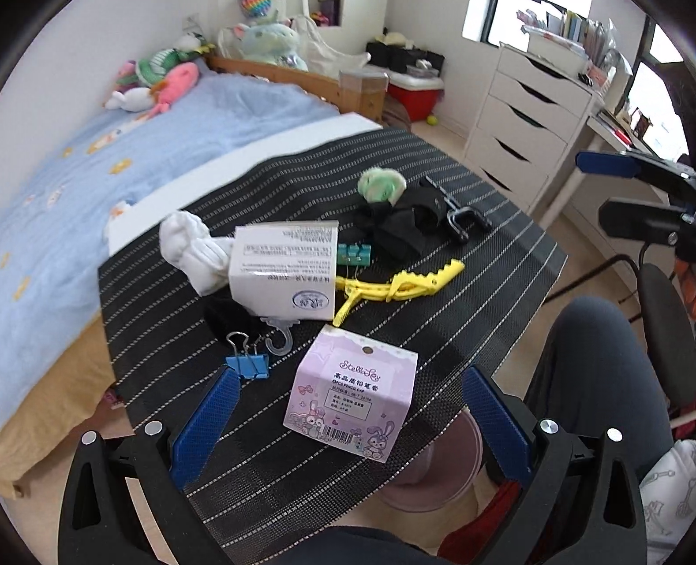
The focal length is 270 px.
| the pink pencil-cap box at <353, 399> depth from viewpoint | 134 millimetres |
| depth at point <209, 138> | 413 millimetres |
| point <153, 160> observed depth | 421 millimetres |
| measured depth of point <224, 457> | 128 millimetres |
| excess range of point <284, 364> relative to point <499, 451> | 97 millimetres |
